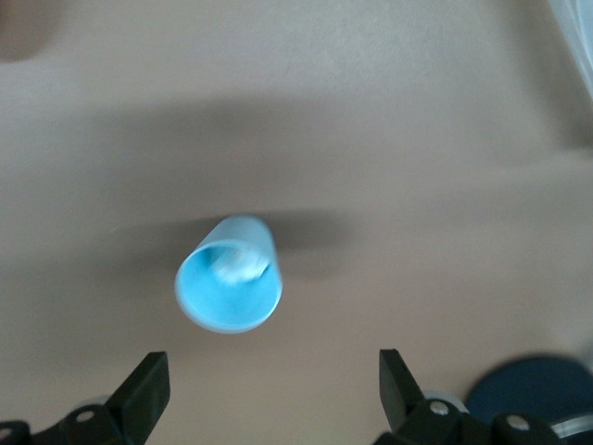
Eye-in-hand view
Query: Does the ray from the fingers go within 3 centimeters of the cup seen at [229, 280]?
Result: No.
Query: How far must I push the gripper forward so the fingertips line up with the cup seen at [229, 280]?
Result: Approx. 177 millimeters.
